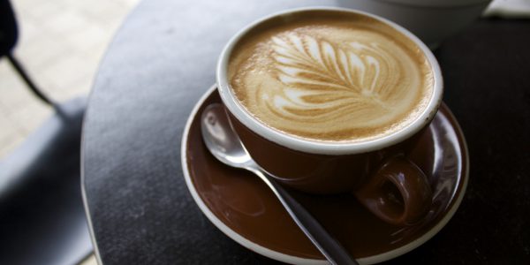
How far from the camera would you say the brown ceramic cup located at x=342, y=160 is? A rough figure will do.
Depth: 0.26 meters.
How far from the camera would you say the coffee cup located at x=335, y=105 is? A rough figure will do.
Depth: 0.29 meters.
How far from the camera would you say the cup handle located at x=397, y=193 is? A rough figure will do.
Depth: 0.28 meters.
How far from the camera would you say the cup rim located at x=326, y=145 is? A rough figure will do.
Depth: 0.26 meters.
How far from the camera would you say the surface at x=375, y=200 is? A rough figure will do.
Depth: 0.27 meters.
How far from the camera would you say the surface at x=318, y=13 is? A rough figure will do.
Depth: 0.35 meters.
